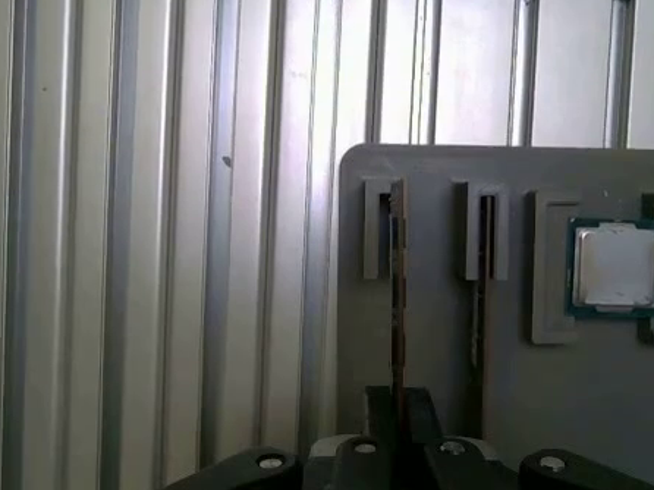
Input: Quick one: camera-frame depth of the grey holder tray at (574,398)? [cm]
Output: I'd say 22.9 centimetres.
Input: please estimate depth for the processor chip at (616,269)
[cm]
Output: About 21.3 centimetres from the camera.
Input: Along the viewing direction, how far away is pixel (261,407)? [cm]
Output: Pixel (261,407) sits about 23.8 centimetres away.
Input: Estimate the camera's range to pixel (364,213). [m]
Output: I'd say 0.225 metres.
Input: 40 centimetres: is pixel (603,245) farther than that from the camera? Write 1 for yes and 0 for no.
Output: 0
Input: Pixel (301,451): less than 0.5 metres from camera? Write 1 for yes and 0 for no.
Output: 1
